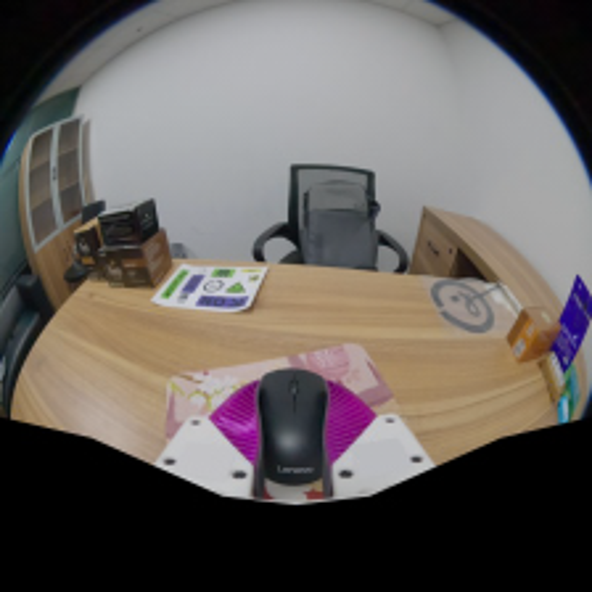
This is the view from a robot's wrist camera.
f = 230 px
* **deeper object, the point at (x=220, y=310) vs the point at (x=273, y=212):** the point at (x=273, y=212)
* **the point at (x=188, y=223) range from camera:** 162 centimeters
* **depth separation the point at (x=458, y=384) to the point at (x=453, y=167):** 93 centimeters
* **3D distance between the point at (x=188, y=223) and the point at (x=273, y=212):** 69 centimeters
